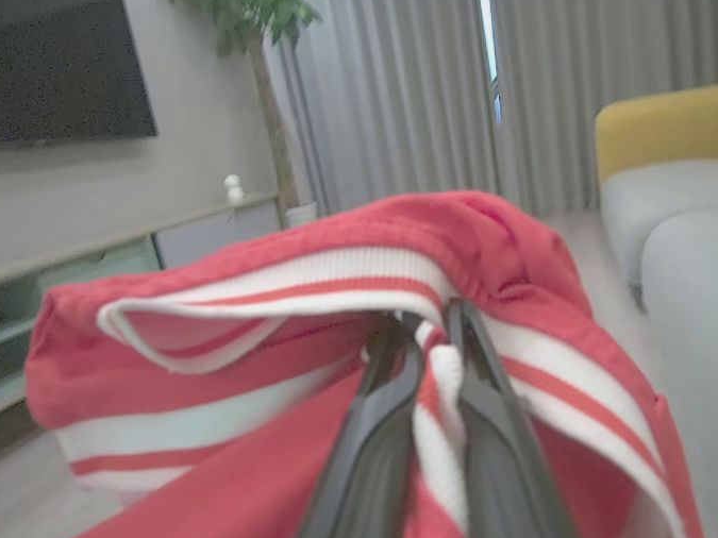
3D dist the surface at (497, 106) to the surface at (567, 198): 76 cm.
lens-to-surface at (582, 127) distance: 315 cm.
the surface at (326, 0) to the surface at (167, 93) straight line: 142 cm.
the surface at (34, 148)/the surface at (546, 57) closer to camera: The surface at (34, 148).
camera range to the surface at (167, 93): 273 cm.
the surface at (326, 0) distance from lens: 353 cm.
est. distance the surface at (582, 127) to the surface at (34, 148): 286 cm.
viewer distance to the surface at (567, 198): 329 cm.
